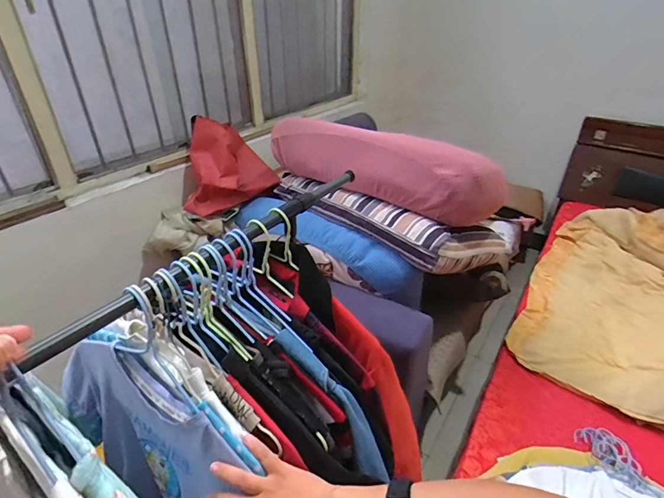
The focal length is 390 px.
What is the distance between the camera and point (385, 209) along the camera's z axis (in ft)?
3.85

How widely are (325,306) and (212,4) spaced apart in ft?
4.78

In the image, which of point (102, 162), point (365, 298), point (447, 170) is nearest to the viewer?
point (447, 170)

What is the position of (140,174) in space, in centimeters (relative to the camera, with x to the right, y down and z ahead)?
(-69.2, -26.9, 141.8)

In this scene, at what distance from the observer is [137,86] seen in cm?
139.4

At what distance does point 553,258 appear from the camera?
6.487 ft

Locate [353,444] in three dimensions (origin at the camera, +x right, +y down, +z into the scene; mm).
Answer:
(29, 273, 548)

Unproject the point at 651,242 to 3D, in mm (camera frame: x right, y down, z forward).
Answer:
(1494, -29, 1832)

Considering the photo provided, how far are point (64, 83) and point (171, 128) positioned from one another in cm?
37.9

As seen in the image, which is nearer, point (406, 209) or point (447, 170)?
point (447, 170)

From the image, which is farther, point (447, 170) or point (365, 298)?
point (365, 298)

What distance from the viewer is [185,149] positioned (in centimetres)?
154.8

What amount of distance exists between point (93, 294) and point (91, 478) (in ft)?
3.63

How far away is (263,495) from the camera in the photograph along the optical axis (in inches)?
17.21

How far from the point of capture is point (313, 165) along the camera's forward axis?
131.6cm

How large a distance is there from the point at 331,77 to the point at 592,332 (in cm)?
189.8

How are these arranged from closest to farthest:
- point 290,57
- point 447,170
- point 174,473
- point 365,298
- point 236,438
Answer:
point 236,438 → point 174,473 → point 447,170 → point 365,298 → point 290,57

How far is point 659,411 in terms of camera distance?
113.1 centimetres

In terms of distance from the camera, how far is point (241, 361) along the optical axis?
53.1cm

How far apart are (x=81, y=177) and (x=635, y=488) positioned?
5.744 feet

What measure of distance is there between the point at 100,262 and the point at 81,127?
44.4 cm

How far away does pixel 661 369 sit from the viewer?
4.091ft

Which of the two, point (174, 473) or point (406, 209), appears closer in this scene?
point (174, 473)
